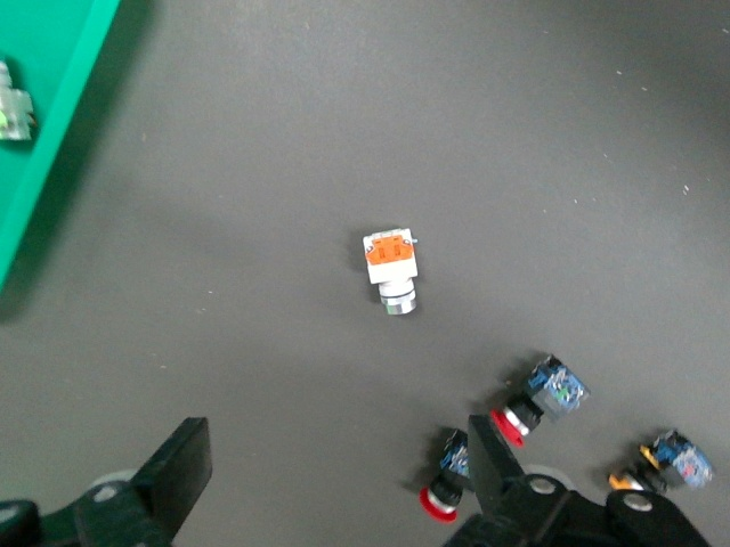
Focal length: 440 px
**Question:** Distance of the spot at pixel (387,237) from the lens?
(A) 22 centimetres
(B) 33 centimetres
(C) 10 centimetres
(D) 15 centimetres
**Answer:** B

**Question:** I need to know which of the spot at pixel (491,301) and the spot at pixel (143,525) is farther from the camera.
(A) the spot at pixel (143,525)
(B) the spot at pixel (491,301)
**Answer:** B

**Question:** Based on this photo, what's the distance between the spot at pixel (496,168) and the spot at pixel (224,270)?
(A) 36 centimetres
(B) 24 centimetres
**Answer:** B

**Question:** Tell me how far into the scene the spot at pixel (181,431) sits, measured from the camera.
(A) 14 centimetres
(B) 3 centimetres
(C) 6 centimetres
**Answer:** A

